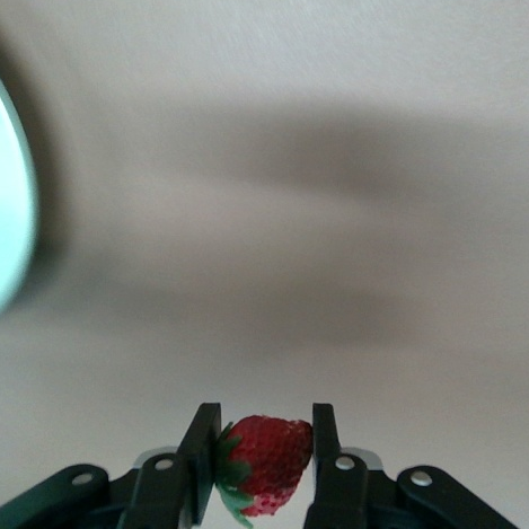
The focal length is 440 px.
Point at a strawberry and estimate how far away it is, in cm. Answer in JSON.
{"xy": [264, 450], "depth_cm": 14.0}
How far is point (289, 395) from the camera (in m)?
0.26
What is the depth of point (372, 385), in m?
0.26
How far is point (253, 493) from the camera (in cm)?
13.7
